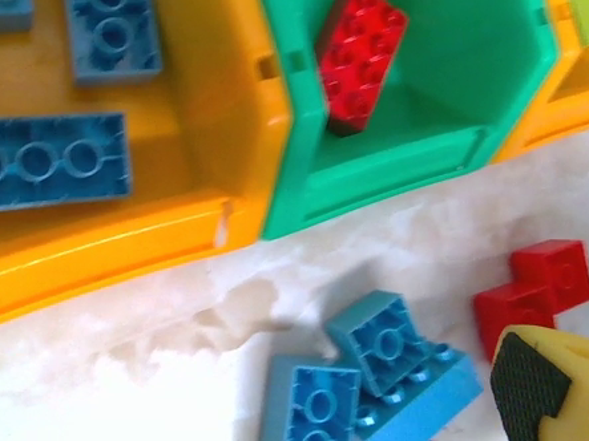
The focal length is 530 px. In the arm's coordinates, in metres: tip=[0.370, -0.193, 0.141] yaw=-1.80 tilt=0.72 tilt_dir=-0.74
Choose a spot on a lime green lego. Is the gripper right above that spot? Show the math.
Lime green lego: at (587, 11)
Where the gripper would land: (108, 289)
Offset right in the image: about 0.243 m
Offset up in the image: about 0.144 m
Image right, in the arm's axes = (cos(yaw), sin(yaw)) = (cos(-1.80), sin(-1.80)) = (-0.227, -0.974)
Image up, in the arm's axes = (-sin(yaw), cos(yaw)) = (0.974, -0.227)
Move = offset right * image right + offset up * image up = 0.243 * (-0.227, -0.974) + 0.144 * (0.974, -0.227) = (0.085, -0.269) m
Target = tip + move = (0.370, -0.193) + (0.085, -0.269) = (0.455, -0.462) m
Length of the move = sqrt(0.085^2 + (-0.269)^2) = 0.282 m
Lined up (within 0.02 m)? 0.282 >= 0.02, so no
